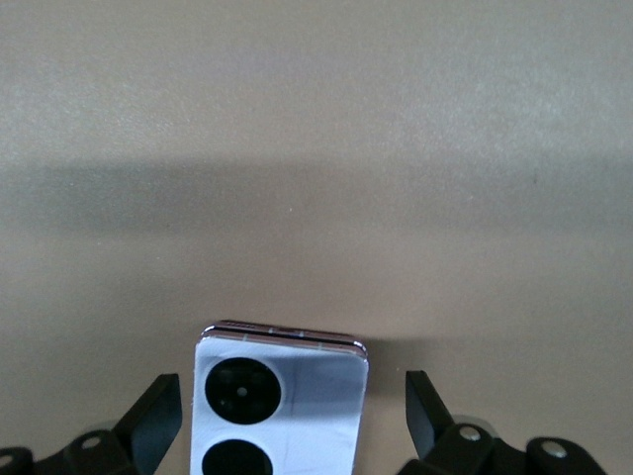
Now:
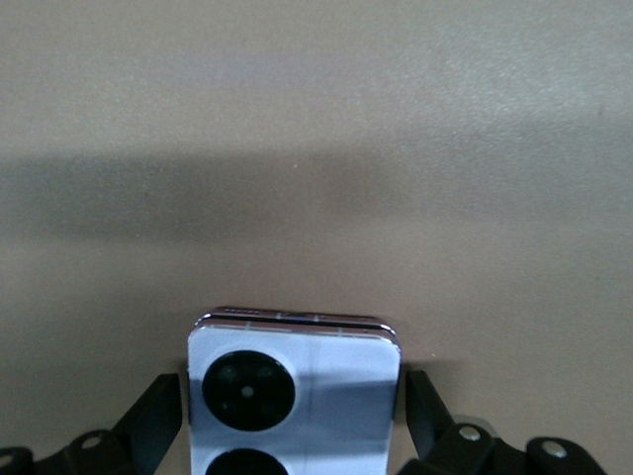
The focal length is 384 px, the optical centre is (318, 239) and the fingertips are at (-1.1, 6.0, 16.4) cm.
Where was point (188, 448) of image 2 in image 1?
[189, 437]
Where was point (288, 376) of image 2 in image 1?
[275, 380]
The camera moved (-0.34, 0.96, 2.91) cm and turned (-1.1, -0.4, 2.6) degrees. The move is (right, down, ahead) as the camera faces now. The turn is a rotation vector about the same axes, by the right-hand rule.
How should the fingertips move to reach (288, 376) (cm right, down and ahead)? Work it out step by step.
Match in image 1: (275, 380)
Lens distortion: small
Corrected for the turn = (275, 380) rotated by (1.1, 0.4, -2.6) degrees = (284, 373)
Shift in x = 284 − 288 = -4 px, too small to triangulate
Estimated depth ≈ 12.6 cm
Right of the camera = (x − centre x) × depth / focal length = (288 − 318) × 12.6 / 384 = -1.0 cm
Down from the camera = (y − centre y) × depth / focal length = (376 − 239) × 12.6 / 384 = 4.5 cm
From the fingertips = (right, down, depth) − fingertips = (-1.0, 4.5, 12.6) − (-1.1, 6.0, 16.4) = (0.1, -1.5, -3.8) cm
Between the fingers? no
